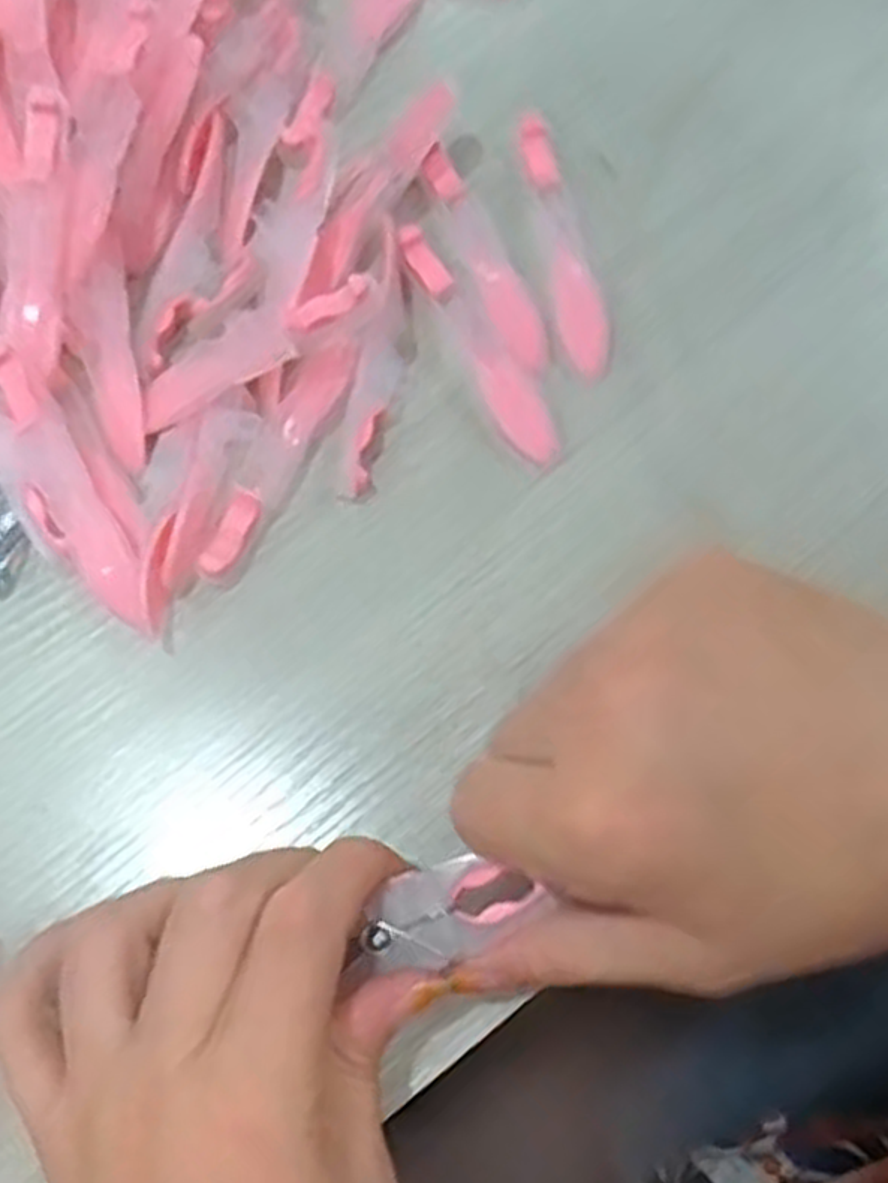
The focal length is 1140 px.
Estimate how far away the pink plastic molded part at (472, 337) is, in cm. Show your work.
Opposite edges: (413, 225), (549, 465)
Actual size ≈ 7.5 cm
Apparent size = √((549 - 413)² + (465 - 225)²) = 276 px
Depth = focal length × actual size / apparent size = 1140 × 7.5 / 276 = 31.0 cm
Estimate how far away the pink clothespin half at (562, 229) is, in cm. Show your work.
Opposite edges: (529, 113), (594, 378)
Actual size ≈ 7.6 cm
Apparent size = √((594 - 529)² + (378 - 113)²) = 273 px
Depth = focal length × actual size / apparent size = 1140 × 7.6 / 273 = 31.7 cm
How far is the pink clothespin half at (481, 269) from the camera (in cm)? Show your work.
Opposite edges: (423, 162), (547, 365)
Actual size ≈ 6.6 cm
Apparent size = √((547 - 423)² + (365 - 162)²) = 238 px
Depth = focal length × actual size / apparent size = 1140 × 6.6 / 238 = 31.6 cm
